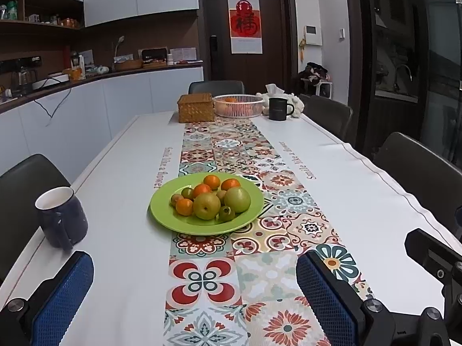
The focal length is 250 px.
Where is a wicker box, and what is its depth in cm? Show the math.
Pixel: (196, 107)
Opposite edges: (178, 109), (213, 106)
Apparent size = √((213 - 178)² + (109 - 106)²) = 35 px
Actual size ≈ 15.1 cm
Distance from the camera = focal length · actual size / apparent size = 250 · 15.1 / 35 = 107.9 cm
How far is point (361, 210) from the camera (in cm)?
42.7
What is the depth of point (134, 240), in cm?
41.2
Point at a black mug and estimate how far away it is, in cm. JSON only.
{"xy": [278, 105], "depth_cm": 101.4}
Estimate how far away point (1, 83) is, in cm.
112.9
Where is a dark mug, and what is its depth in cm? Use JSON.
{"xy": [60, 212], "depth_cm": 36.6}
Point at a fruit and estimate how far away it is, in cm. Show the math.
Pixel: (207, 205)
Opposite edges: (193, 206), (220, 206)
Apparent size = 220 - 193 = 27 px
Actual size ≈ 4.7 cm
Distance from the camera = focal length · actual size / apparent size = 250 · 4.7 / 27 = 43.5 cm
